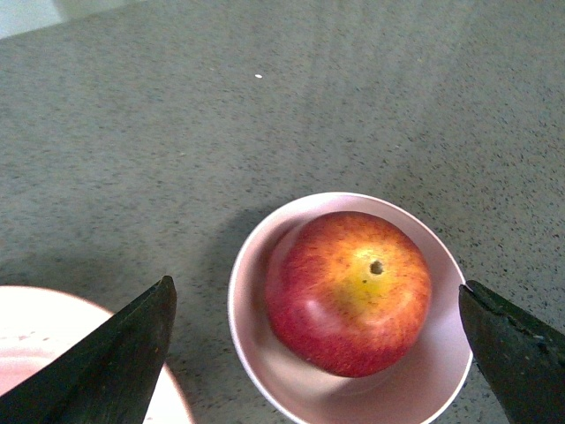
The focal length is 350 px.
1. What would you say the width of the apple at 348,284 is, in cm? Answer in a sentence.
The apple at 348,284 is roughly 7.7cm across.
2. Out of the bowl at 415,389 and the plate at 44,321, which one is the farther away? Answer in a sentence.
Between the bowl at 415,389 and the plate at 44,321, the greater distance from the camera belongs to the plate.
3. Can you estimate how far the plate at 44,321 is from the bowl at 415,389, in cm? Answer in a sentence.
As the crow flies, the bowl at 415,389 to the plate at 44,321 is 18.7cm.
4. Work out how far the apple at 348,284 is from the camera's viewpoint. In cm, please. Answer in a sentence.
The distance from the camera to the apple at 348,284 is 14.7cm.
